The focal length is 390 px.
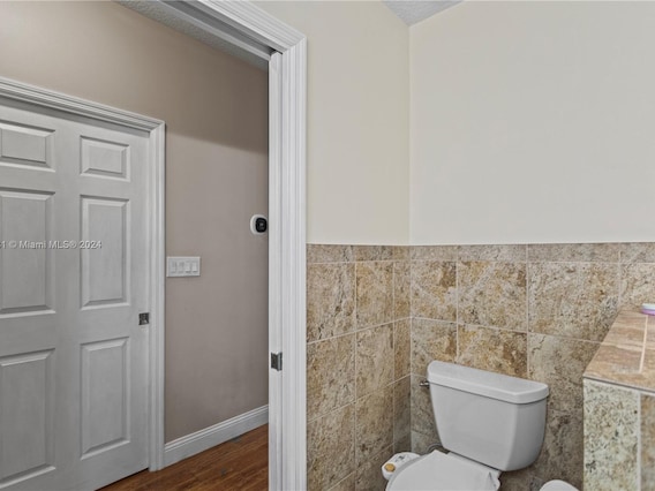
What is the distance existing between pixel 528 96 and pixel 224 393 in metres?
2.36

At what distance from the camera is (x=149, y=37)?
2.15 m

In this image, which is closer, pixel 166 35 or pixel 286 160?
pixel 286 160

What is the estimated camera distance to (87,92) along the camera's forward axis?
1898 mm

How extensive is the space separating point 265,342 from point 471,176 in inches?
70.4

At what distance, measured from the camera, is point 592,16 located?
4.85 feet

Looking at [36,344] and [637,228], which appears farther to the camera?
[36,344]

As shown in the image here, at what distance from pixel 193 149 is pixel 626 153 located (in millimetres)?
2129

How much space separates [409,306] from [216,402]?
1420mm

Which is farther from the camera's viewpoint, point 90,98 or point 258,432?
point 258,432

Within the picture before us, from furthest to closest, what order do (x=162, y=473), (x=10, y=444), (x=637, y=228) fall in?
(x=162, y=473), (x=10, y=444), (x=637, y=228)

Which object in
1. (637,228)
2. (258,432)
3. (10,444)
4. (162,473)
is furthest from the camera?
(258,432)

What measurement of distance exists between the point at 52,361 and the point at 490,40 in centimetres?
250

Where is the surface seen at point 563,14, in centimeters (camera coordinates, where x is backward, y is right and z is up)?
(-154, 93, 91)

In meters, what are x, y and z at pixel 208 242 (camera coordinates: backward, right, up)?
(-2.41, -0.75, 0.02)

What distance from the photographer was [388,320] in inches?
70.9

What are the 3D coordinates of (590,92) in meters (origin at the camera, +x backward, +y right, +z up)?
(-1.48, 1.00, 0.58)

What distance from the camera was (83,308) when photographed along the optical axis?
1.95 m

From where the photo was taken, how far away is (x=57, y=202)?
6.04ft

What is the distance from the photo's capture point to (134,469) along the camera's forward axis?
212cm

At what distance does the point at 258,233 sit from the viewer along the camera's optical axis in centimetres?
270

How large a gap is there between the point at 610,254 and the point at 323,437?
4.13 feet

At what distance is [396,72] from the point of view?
189 cm
